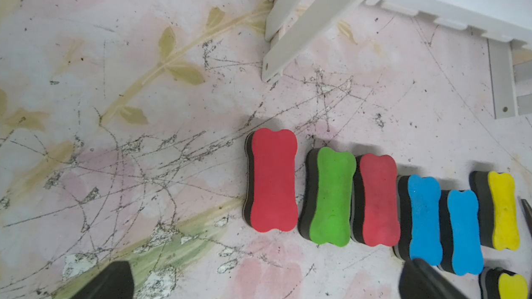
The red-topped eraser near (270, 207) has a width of 0.036 m.
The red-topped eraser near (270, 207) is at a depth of 0.210 m.
